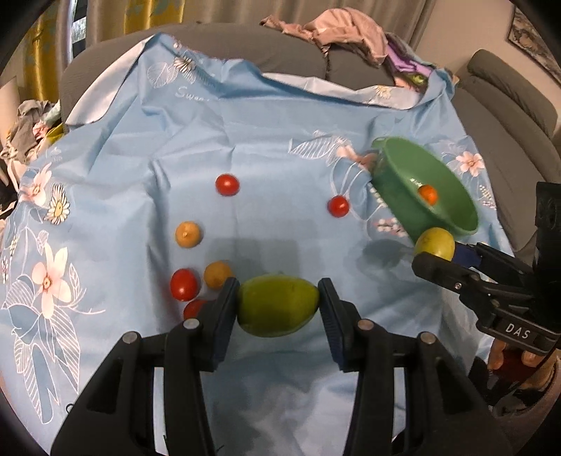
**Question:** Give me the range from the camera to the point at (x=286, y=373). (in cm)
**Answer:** The depth is 14.6 cm.

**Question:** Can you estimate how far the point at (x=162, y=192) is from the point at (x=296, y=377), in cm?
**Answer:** 24.4 cm or so.

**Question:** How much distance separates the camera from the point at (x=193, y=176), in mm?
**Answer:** It's about 257 mm away.

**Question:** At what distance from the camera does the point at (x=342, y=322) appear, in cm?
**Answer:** Maybe 7.8 cm.

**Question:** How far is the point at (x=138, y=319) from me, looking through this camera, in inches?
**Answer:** I'd estimate 5.8 in.

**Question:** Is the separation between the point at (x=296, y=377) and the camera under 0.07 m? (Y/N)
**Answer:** N

